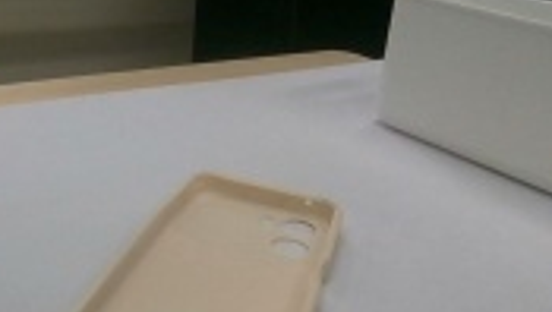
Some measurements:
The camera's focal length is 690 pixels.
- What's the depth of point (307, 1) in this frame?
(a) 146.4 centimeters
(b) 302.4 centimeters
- a
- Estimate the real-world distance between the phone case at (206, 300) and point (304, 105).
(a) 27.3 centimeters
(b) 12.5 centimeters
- a
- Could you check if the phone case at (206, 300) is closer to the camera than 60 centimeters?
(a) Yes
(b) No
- a
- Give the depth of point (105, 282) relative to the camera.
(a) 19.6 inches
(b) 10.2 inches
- b
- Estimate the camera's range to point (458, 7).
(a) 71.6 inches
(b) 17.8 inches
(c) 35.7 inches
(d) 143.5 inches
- b
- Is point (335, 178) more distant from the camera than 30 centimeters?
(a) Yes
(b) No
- a
